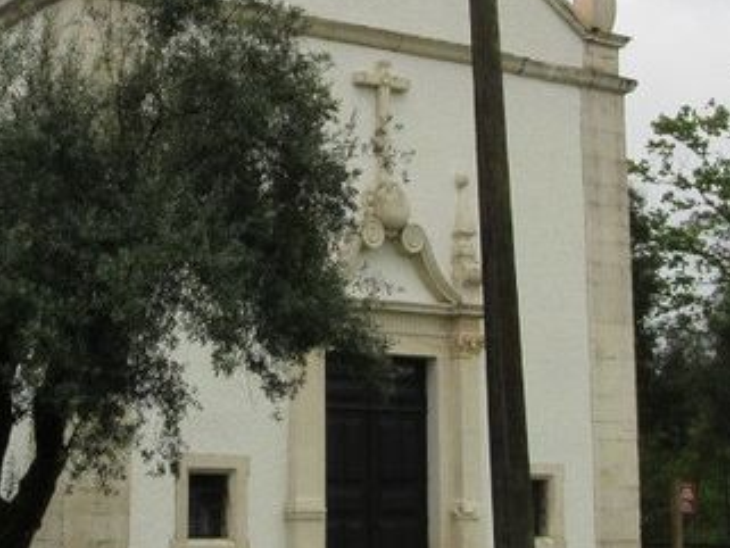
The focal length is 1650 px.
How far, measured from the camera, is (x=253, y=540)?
17.3 meters

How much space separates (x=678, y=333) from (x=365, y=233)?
945 inches

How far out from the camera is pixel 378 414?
61.7 feet

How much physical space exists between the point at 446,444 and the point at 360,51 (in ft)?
15.1

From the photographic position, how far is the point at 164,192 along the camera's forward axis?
37.4ft

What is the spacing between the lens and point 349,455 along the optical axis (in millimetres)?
18426

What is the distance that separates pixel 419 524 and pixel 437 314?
93.7 inches

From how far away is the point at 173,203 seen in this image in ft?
36.6

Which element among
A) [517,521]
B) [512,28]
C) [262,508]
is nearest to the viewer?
[517,521]

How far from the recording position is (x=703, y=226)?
37.6 m

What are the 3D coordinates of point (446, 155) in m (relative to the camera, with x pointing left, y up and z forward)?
(-0.94, 1.39, 19.40)

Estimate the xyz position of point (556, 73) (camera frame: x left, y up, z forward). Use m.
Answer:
(-2.38, 2.52, 20.87)

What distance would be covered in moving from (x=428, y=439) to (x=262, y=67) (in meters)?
8.17

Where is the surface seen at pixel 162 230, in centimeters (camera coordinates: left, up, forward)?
(135, 29, 1092)

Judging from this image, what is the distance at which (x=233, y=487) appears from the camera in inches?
678

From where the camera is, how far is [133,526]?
53.9 feet

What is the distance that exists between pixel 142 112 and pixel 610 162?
10.4 metres

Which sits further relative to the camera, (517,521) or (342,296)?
(342,296)

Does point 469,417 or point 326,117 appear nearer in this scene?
point 326,117

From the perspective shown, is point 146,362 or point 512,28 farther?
point 512,28

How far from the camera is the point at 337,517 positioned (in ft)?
59.6

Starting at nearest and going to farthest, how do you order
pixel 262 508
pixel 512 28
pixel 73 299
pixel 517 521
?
pixel 517 521 → pixel 73 299 → pixel 262 508 → pixel 512 28

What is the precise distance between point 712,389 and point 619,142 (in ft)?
76.1
